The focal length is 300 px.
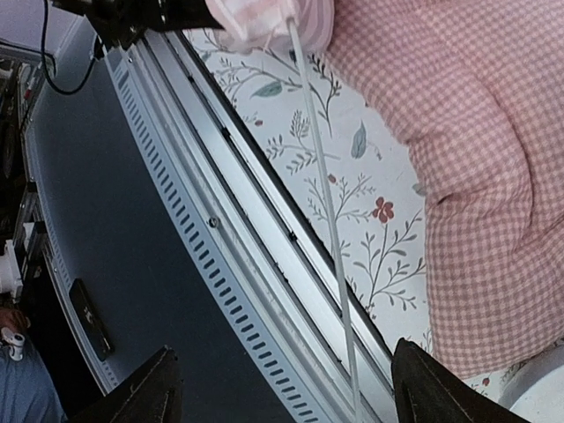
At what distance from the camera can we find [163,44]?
1.078 ft

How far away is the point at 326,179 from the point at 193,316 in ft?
0.706

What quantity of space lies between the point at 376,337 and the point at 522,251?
5.45 inches

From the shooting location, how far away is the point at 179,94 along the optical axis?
12.41 inches

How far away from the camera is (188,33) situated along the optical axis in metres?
0.309

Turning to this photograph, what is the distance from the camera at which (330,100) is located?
0.240 m

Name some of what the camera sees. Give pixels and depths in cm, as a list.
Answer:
- thin white pole [326, 186]: 24.1 cm
- metal rail [238, 256]: 28.5 cm

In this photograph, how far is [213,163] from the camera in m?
0.297

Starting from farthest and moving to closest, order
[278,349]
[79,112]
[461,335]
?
[79,112] > [278,349] > [461,335]

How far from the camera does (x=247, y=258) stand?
0.914 ft

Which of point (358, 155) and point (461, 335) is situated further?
point (358, 155)

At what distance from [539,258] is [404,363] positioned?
0.433 ft

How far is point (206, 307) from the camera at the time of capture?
12.14 inches

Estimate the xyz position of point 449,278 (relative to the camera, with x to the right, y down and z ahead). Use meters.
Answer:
(0.101, 0.042, 0.160)

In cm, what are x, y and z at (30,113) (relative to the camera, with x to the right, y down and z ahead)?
(-68.8, -26.3, 58.6)

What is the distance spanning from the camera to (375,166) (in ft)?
0.744

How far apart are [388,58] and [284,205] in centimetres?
14.9

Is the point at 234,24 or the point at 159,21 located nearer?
the point at 234,24
